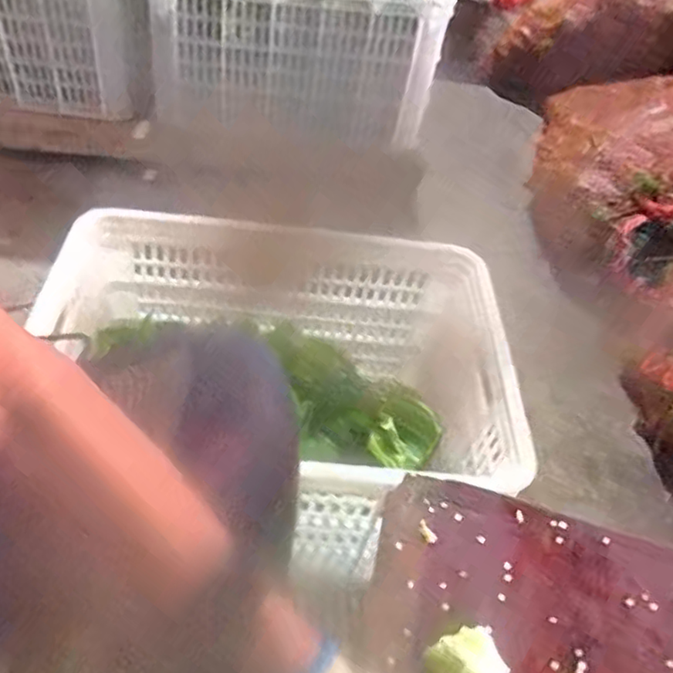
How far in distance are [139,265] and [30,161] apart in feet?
1.680

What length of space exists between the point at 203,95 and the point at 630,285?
833 millimetres

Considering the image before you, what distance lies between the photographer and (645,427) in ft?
3.325

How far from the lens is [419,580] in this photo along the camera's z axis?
433mm

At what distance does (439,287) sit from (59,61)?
779mm

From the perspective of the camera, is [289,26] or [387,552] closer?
[387,552]

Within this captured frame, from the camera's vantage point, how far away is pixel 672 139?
1.226 meters

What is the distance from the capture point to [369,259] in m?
0.837

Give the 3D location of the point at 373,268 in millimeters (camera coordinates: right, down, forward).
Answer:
(47, -91, 836)

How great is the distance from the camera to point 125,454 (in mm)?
308

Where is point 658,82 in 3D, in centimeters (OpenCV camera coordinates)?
(63.8, -50.8, 128.8)

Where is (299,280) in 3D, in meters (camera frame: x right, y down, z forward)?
(-0.053, -0.077, 0.850)

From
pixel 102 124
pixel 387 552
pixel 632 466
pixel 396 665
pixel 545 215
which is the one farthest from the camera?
pixel 545 215

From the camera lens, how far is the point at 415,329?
907 millimetres

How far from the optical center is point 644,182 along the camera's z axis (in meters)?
1.154

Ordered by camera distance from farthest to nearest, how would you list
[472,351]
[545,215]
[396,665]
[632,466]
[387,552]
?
1. [545,215]
2. [632,466]
3. [472,351]
4. [387,552]
5. [396,665]

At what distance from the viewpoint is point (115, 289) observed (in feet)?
2.760

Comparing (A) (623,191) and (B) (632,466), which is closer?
(B) (632,466)

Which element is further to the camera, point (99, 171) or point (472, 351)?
point (99, 171)

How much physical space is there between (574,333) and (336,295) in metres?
0.530

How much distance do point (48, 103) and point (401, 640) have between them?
1.089 meters

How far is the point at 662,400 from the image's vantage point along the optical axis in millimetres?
988

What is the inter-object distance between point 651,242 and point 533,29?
944 mm
